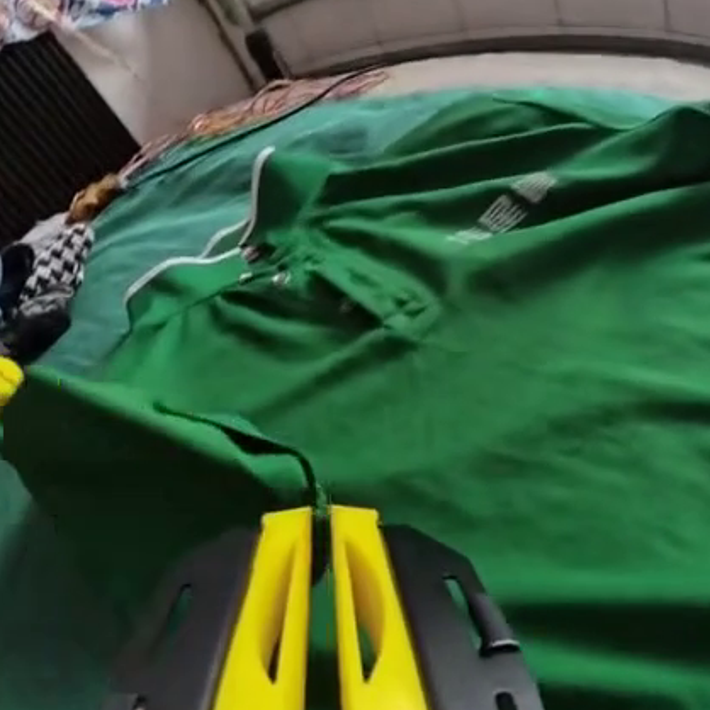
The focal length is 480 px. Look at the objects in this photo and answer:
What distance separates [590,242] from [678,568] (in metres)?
0.23

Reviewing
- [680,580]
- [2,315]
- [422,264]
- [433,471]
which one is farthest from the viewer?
[2,315]

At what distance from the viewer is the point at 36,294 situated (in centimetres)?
63.1

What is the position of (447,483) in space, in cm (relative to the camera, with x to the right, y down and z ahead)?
(5.0, 6.6, 24.7)

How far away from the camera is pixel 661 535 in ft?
0.62

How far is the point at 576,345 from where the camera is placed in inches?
11.06

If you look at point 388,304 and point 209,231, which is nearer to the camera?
point 388,304

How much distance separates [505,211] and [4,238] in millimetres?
1151

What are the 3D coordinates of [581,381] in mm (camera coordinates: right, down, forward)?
(129, 9, 262)

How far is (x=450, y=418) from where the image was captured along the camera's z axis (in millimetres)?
273

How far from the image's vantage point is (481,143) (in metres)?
0.45

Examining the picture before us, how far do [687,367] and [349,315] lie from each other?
0.22 meters

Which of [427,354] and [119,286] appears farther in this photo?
[119,286]

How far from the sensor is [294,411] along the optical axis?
12.35 inches

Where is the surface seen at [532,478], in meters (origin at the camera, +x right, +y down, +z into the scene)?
(0.093, 0.059, 0.234)

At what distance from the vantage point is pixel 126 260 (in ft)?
2.28

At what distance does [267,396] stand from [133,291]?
264mm

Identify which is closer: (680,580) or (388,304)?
(680,580)

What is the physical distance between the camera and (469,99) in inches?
20.75

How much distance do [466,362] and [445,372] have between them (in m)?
0.01

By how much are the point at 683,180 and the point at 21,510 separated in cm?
65.1

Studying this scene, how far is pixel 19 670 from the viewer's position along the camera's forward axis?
0.25m

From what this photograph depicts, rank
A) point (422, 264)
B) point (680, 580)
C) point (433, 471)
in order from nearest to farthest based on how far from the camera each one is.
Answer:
1. point (680, 580)
2. point (433, 471)
3. point (422, 264)
